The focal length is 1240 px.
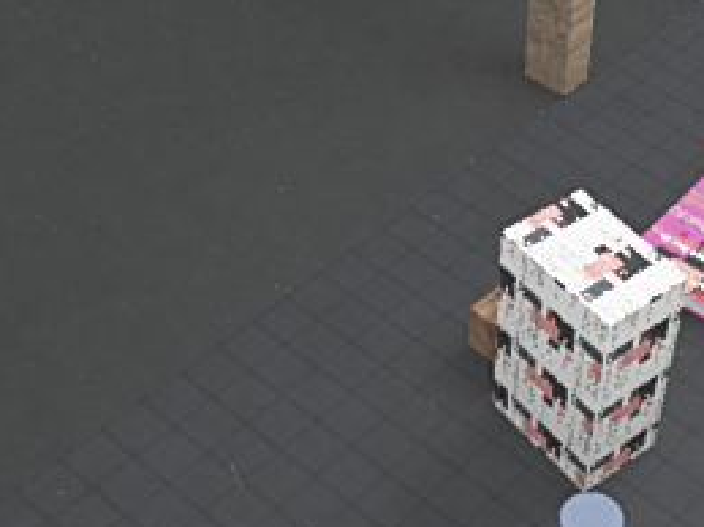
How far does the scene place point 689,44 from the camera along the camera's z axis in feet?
3.77

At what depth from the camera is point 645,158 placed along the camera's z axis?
1.04m

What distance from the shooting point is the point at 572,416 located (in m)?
0.77

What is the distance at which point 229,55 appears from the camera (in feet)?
8.85

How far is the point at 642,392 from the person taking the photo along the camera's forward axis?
76.6 centimetres

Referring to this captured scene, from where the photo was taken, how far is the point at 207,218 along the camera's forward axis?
2346mm

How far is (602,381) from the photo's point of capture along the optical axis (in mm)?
722

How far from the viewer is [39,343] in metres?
2.15
